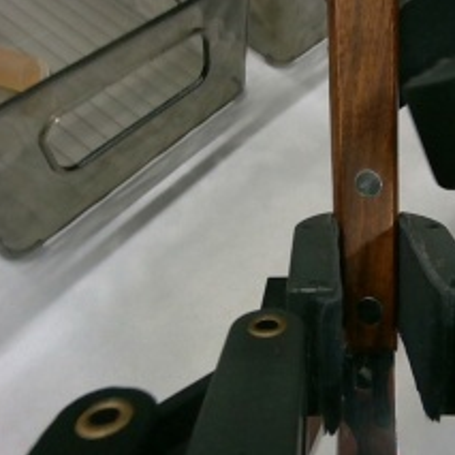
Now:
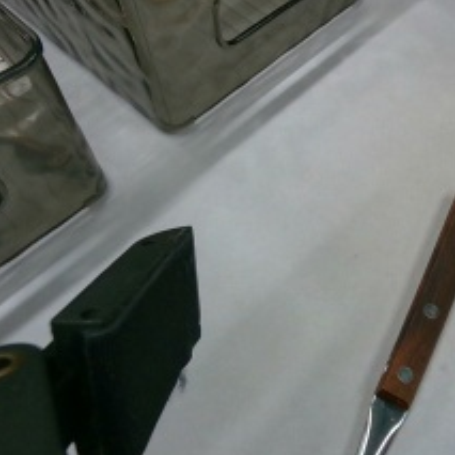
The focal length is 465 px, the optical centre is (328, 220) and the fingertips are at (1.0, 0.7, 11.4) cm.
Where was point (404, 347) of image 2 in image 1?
out of view
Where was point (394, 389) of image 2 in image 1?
out of view
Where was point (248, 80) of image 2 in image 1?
[110, 191]
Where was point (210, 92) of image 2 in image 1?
[55, 217]
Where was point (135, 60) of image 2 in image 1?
out of view
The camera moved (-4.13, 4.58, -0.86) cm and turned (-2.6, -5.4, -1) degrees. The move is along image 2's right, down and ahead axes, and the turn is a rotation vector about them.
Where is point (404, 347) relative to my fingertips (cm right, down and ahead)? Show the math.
Same point in image 1: out of view, so can't triangulate
Estimated depth ≈ 17.2 cm
Right of the camera = (x − centre x) × depth ÷ focal length = (404 − 328) × 17.2 ÷ 465 = 2.8 cm
Down from the camera = (y − centre y) × depth ÷ focal length = (347 − 220) × 17.2 ÷ 465 = 4.7 cm
From the fingertips = (right, down, depth) − fingertips = (2.8, 4.7, 17.2) − (1.0, 0.7, 11.4) = (1.8, 4.0, 5.8) cm
Between the fingers? no
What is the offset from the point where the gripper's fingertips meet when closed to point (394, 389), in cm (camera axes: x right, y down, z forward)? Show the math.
Same point in image 1: out of view, so can't triangulate
Estimated depth ≈ 16.5 cm
Right of the camera = (x − centre x) × depth ÷ focal length = (394 − 328) × 16.5 ÷ 465 = 2.3 cm
Down from the camera = (y − centre y) × depth ÷ focal length = (389 − 220) × 16.5 ÷ 465 = 6.0 cm
From the fingertips = (right, down, depth) − fingertips = (2.3, 6.0, 16.5) − (1.0, 0.7, 11.4) = (1.3, 5.3, 5.1) cm
Between the fingers? no
